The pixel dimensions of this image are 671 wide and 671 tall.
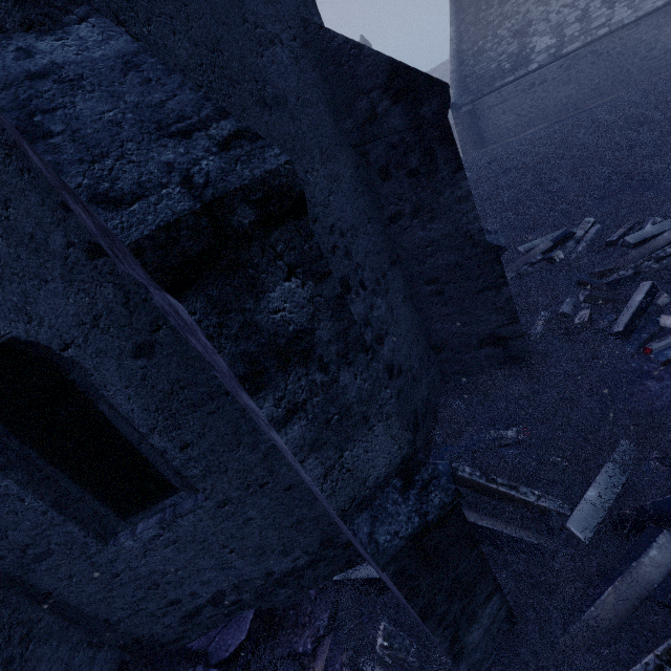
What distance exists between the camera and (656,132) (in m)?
10.1

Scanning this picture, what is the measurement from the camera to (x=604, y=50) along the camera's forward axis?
1712 centimetres

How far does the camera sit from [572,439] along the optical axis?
3.62 m

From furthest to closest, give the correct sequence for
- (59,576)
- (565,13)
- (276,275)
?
(565,13) > (59,576) > (276,275)

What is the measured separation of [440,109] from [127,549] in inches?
202

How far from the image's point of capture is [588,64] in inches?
695

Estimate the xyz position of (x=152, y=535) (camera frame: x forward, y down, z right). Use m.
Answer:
(2.94, 1.75, -1.60)

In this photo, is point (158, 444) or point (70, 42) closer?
point (70, 42)

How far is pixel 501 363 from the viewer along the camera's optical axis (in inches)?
197

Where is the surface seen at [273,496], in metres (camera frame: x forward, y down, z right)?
(3.01, 1.44, -0.56)

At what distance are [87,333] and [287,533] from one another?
2475 mm

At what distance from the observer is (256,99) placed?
8.61ft

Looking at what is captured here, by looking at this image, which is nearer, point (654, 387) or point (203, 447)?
point (203, 447)

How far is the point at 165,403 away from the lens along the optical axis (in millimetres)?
2451

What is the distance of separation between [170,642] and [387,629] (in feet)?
7.81

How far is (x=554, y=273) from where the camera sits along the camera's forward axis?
6598 mm

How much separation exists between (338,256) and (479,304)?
233 centimetres

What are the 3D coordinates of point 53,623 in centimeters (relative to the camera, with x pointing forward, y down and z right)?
(296, 254, -248)

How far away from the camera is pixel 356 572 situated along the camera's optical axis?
3.54 metres

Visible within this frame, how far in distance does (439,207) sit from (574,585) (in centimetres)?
384

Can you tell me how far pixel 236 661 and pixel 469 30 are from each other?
30.3m

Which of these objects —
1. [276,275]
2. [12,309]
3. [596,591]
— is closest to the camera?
[276,275]

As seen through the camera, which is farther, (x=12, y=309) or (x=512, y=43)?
(x=512, y=43)
